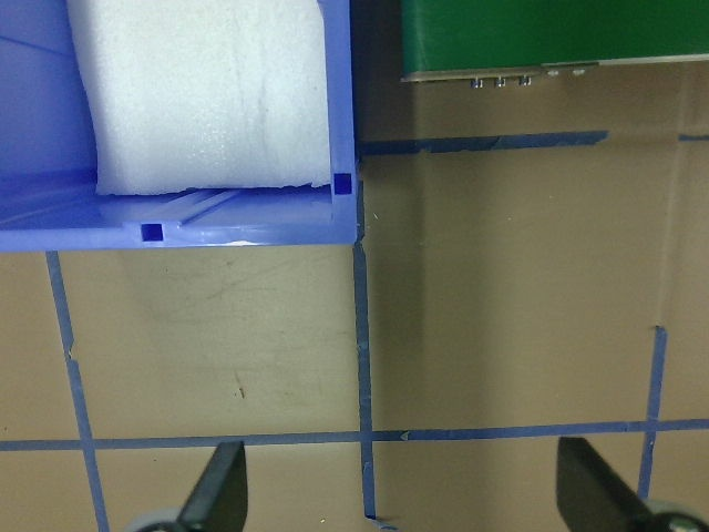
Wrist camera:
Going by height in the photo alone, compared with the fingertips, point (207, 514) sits lower.
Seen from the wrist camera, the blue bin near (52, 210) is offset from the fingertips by 19.7 cm to the left.
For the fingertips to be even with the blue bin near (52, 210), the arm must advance 15.6 cm.
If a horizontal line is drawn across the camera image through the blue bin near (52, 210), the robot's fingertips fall below it.
